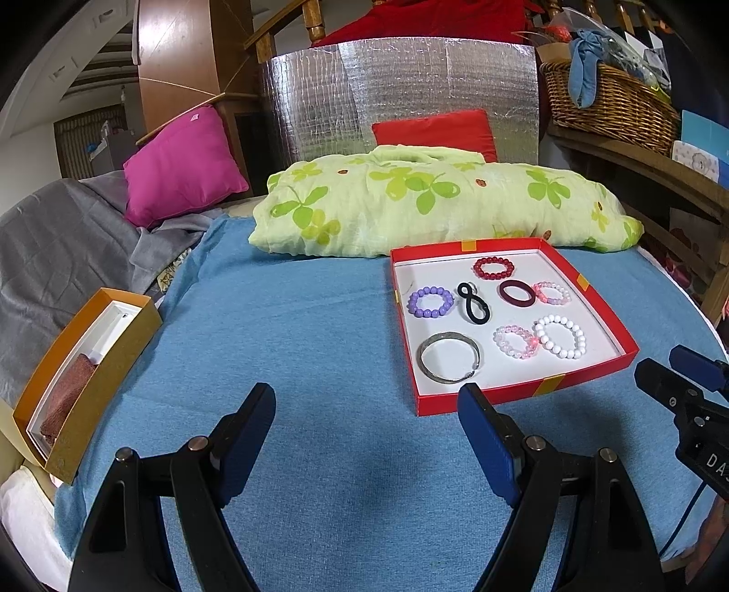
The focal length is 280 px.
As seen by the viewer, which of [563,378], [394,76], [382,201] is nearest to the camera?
[563,378]

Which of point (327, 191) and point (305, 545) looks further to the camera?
point (327, 191)

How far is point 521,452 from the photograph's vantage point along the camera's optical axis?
0.217 ft

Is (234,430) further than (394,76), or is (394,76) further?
(394,76)

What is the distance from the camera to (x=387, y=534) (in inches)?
6.17

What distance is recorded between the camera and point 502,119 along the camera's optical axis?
2.426 feet

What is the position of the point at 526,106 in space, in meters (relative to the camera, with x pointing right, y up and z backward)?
(0.584, 0.740, -0.669)

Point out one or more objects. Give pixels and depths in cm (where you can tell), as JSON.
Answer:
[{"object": "green flowered pillow", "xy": [438, 201], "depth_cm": 41.0}, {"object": "silver bangle", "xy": [449, 356]}, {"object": "red tray", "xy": [524, 393], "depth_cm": 21.2}, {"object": "open gold box", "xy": [87, 364]}, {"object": "pink cushion", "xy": [182, 166], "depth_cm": 58.0}]

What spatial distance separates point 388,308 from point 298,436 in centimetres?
19.2

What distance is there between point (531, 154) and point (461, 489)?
1098 mm

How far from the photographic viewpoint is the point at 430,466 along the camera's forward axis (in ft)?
0.64

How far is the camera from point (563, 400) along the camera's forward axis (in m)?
0.21

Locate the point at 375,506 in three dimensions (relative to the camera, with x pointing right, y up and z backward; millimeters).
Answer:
(8, -148, -175)

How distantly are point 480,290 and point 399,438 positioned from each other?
0.739 feet

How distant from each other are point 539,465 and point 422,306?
0.29 m

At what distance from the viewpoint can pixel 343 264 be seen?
1.509ft

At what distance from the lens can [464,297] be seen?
0.34m

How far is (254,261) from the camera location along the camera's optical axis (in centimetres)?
52.9
